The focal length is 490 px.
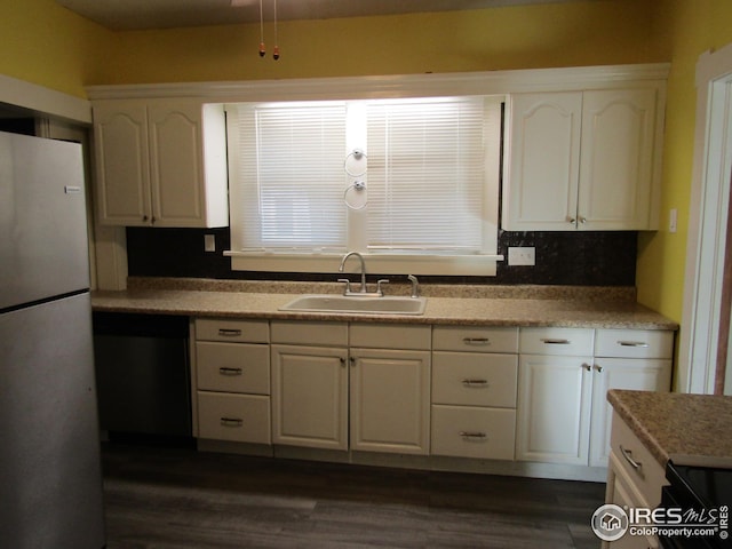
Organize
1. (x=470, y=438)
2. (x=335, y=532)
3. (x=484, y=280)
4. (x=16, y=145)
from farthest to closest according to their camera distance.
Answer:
(x=484, y=280)
(x=470, y=438)
(x=335, y=532)
(x=16, y=145)

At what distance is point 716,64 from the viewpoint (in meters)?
2.00

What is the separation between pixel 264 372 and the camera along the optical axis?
8.75ft

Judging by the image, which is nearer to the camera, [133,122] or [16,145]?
[16,145]

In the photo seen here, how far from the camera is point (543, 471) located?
2.58 m

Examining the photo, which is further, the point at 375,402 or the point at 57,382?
the point at 375,402

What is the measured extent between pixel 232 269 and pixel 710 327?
8.75ft

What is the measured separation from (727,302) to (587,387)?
2.36 ft

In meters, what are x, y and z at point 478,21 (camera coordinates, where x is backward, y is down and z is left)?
(-2.84, -1.48, -0.66)

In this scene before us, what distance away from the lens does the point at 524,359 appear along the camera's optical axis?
2.46m

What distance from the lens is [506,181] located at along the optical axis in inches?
105

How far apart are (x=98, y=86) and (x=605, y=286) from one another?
3.28 m

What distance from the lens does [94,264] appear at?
3260mm

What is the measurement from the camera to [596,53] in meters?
2.77

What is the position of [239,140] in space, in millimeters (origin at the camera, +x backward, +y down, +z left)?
(-3121, -861, 810)

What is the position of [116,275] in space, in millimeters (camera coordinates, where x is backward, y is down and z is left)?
(-3275, 4, 1681)

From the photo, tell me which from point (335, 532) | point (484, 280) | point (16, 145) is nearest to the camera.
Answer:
point (16, 145)

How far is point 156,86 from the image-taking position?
285 centimetres

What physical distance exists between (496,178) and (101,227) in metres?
2.57

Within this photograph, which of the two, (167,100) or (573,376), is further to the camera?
(167,100)

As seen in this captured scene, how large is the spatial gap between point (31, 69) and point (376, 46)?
74.8 inches

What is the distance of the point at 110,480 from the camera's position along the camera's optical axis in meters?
2.55

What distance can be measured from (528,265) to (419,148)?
0.98 m
